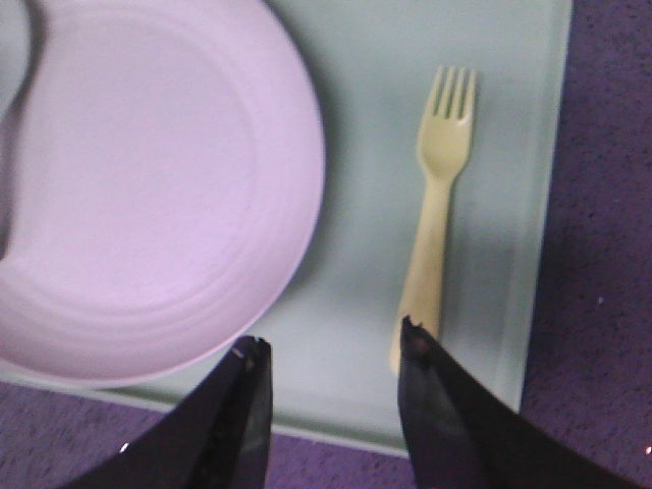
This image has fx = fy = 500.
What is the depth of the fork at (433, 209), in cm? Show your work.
Real span ≈ 13.2 cm
Edge pixels: (418, 323), (454, 67)
Span in the image = √((454 − 418)² + (323 − 67)²) = 259 px
Distance from the camera = focal length × real span ÷ span in the image = 500 × 13.2 ÷ 259 = 25.5 cm
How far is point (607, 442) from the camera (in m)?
0.252
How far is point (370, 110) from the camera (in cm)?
26.1
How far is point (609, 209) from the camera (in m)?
0.255
